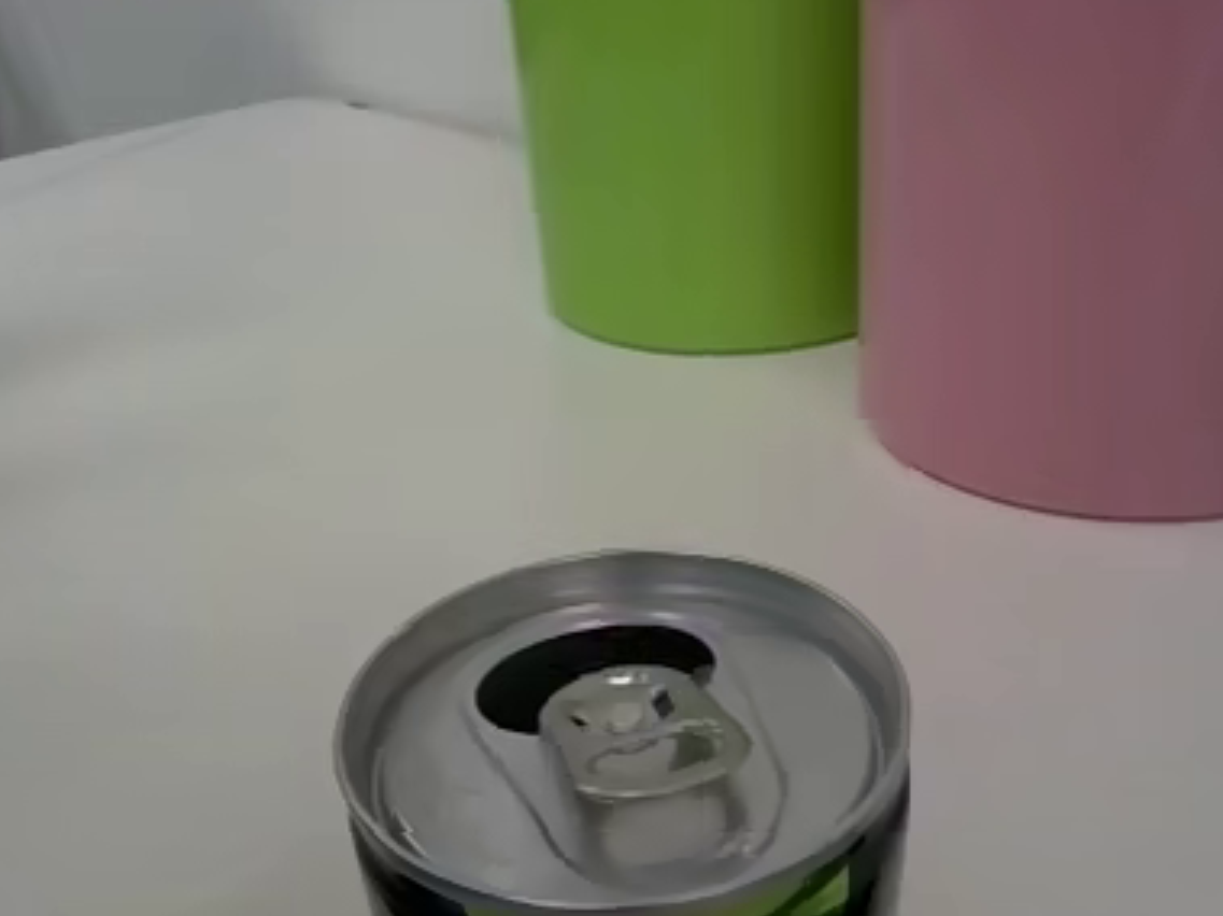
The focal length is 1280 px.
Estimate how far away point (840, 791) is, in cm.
10.7
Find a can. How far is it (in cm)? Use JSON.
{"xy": [634, 901], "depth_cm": 9.8}
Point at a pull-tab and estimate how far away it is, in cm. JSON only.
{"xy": [605, 736], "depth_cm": 11.6}
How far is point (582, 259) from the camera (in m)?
0.450
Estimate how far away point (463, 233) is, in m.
0.586
